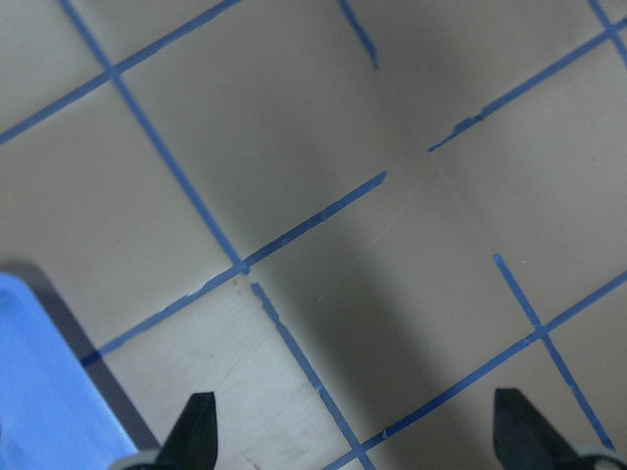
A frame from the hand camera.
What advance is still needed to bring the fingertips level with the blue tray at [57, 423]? 285mm.
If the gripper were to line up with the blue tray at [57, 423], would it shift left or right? Left.
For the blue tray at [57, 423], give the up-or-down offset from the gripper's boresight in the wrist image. 168mm down.
